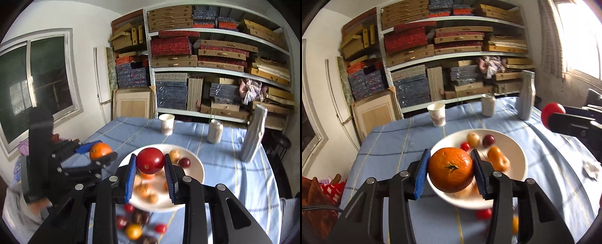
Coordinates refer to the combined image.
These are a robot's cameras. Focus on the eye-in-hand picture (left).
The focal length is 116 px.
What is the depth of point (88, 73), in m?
1.219
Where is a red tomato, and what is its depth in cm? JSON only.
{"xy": [150, 163], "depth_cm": 11.1}
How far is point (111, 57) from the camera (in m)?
1.418
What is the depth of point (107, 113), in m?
1.643
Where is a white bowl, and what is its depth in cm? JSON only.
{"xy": [196, 167], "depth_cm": 31.9}
